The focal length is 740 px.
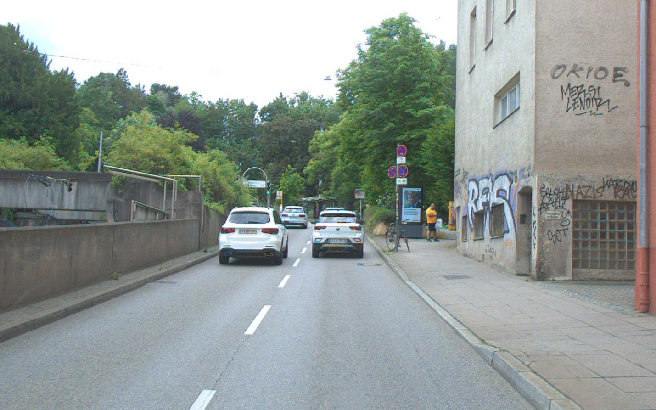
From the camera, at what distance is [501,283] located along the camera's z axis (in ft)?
49.8

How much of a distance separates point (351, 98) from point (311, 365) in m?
40.8

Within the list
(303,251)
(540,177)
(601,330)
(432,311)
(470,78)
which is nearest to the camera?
(601,330)

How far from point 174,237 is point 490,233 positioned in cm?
869

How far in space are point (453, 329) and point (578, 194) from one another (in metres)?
6.97

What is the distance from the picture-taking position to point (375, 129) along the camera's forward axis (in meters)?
39.1

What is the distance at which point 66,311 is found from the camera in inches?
423

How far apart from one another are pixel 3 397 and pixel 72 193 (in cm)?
1998

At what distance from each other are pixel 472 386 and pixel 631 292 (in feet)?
23.8

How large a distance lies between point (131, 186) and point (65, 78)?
1633 inches

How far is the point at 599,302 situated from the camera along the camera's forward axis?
11503 mm

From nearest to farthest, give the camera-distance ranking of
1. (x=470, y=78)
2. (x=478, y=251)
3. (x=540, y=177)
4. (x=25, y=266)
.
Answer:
(x=25, y=266)
(x=540, y=177)
(x=478, y=251)
(x=470, y=78)

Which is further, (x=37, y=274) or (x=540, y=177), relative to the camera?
(x=540, y=177)

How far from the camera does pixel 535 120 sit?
16.2 m

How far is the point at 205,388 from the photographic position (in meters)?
6.67

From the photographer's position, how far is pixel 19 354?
8184 millimetres

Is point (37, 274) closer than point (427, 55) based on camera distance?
Yes

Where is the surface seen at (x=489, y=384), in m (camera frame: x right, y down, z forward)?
(1.48, 1.57, 6.76)

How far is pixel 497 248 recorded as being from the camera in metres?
19.4

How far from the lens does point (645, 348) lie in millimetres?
7545

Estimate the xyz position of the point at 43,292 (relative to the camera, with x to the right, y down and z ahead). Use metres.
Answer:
(-4.24, 1.24, 11.20)

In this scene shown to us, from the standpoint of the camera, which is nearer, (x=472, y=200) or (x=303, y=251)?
(x=472, y=200)

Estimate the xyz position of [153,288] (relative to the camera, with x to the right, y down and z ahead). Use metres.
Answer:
(-3.52, 1.60, 15.03)
